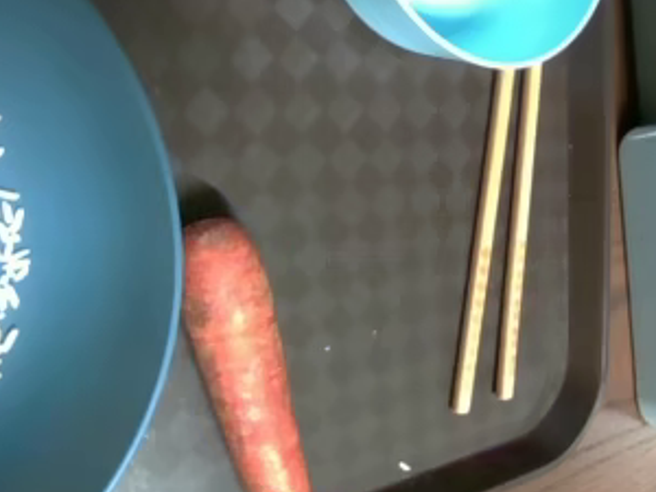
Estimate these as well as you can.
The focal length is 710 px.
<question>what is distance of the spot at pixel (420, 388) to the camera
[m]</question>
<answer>0.294</answer>
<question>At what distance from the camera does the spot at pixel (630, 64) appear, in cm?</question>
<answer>34.5</answer>
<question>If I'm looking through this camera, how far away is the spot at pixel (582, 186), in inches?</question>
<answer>13.0</answer>
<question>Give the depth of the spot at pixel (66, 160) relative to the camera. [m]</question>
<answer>0.207</answer>
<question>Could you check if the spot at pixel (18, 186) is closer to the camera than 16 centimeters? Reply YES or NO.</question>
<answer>NO</answer>
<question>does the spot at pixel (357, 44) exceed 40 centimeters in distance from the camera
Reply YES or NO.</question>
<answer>NO</answer>
